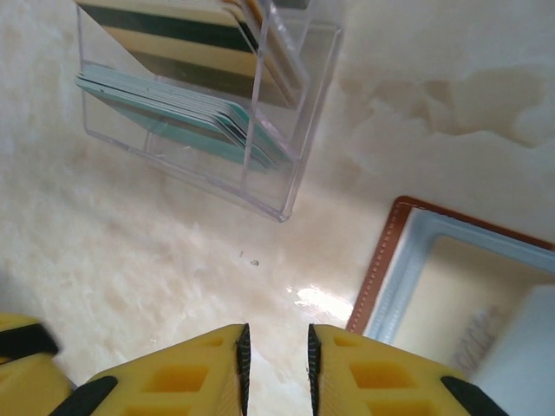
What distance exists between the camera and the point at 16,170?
296 mm

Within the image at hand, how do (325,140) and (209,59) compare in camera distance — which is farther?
(325,140)

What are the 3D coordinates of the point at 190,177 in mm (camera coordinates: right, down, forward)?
(-52, -21, 203)

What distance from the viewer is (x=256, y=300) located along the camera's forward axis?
19.1cm

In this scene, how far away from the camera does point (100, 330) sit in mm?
262

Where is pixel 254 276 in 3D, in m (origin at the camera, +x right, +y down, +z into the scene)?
(-0.013, 0.036, 0.190)

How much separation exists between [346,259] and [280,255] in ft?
0.117

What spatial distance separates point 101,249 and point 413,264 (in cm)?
21.6

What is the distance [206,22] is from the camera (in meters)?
0.110

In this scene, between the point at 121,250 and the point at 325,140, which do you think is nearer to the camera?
the point at 325,140

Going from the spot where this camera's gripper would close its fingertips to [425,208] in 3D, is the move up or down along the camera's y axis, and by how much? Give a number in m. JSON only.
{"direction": "up", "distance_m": 0.037}

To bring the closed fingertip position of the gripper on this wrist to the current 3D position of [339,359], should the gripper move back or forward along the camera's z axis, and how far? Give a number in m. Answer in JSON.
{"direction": "back", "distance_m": 0.023}

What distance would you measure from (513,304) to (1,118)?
0.394m

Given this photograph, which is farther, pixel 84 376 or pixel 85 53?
pixel 84 376

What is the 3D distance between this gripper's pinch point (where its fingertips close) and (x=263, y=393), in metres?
0.124

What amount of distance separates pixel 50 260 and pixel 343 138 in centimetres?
26.7

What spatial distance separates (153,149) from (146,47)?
2.96 inches

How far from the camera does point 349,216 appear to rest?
0.526 ft

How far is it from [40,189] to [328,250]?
0.831ft

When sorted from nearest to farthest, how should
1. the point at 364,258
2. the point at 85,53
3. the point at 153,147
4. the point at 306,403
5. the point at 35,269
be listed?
the point at 364,258
the point at 306,403
the point at 153,147
the point at 85,53
the point at 35,269

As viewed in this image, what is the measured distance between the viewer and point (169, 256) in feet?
0.718

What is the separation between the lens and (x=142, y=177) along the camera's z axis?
0.731 feet

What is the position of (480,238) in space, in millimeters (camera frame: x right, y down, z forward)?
(76, 10, 126)

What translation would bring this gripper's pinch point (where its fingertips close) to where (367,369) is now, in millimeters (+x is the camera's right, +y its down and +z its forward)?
(18, -2, -23)

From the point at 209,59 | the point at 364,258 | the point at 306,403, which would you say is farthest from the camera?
the point at 306,403

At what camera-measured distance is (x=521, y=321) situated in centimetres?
13.0

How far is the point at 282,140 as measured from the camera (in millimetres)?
147
